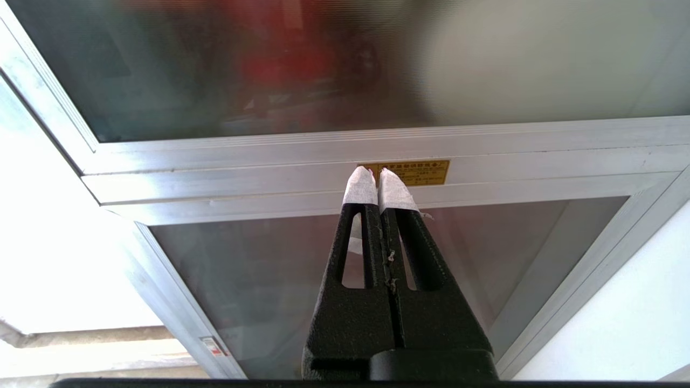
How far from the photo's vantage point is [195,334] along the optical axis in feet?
1.878

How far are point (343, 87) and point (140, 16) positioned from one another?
0.504 ft

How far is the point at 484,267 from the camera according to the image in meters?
0.501

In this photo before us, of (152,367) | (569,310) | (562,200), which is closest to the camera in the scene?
(562,200)

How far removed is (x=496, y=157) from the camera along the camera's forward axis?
0.341m

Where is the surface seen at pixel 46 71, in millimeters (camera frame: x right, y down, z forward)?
(-225, -92, 258)

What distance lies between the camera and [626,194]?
0.401m

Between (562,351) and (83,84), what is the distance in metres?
0.838

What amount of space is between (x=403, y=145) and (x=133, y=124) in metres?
0.239

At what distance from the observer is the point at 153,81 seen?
0.273 meters

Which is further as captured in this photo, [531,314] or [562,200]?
[531,314]

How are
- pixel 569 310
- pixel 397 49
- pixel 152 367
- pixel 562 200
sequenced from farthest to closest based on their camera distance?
1. pixel 152 367
2. pixel 569 310
3. pixel 562 200
4. pixel 397 49

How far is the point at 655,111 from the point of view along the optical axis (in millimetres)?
340

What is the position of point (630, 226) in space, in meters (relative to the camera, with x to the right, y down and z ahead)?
(0.367, 0.041, 0.446)

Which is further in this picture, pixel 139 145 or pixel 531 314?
pixel 531 314

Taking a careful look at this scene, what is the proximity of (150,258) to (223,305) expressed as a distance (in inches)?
5.69

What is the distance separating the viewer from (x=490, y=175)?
0.358 metres

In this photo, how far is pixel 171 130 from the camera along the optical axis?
0.304m

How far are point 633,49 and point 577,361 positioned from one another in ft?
1.876

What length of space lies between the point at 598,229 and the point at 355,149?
353mm

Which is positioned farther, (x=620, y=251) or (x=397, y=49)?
(x=620, y=251)

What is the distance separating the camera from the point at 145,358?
1.090 m

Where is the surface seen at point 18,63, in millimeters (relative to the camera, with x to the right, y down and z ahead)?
(-240, -96, 252)
